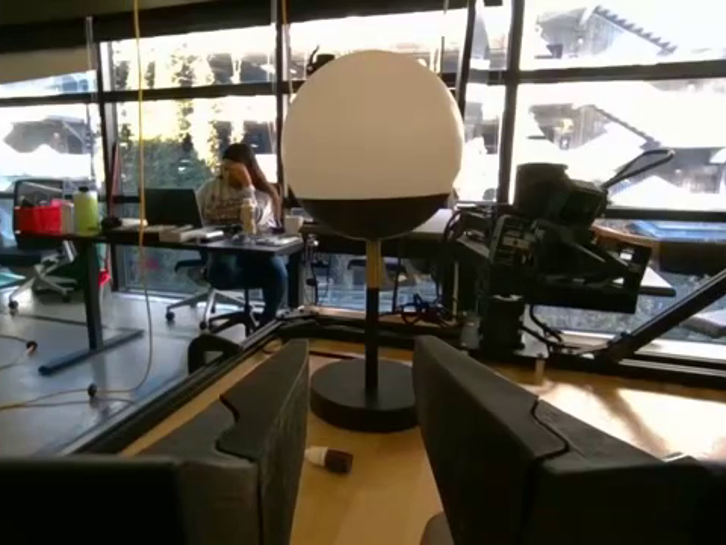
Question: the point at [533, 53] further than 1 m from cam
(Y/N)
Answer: Y

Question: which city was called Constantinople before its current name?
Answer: Istanbul

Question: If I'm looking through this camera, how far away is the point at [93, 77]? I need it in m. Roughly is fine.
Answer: 3.7 m

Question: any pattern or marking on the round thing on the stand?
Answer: It's plain, split into a white upper part and a dark lower part.

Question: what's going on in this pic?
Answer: A gripper points at a globe lamp on a wooden table, with a person sitting at a desk by big windows behind it.

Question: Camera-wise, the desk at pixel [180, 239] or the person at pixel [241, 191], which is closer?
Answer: The desk

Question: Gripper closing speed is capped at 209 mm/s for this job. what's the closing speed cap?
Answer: 209 mm/s

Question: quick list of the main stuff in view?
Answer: globe lamp, gripper jaws, robot arm, desk, laptop, person, windows

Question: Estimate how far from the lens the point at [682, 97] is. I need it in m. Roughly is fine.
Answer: 2.9 m

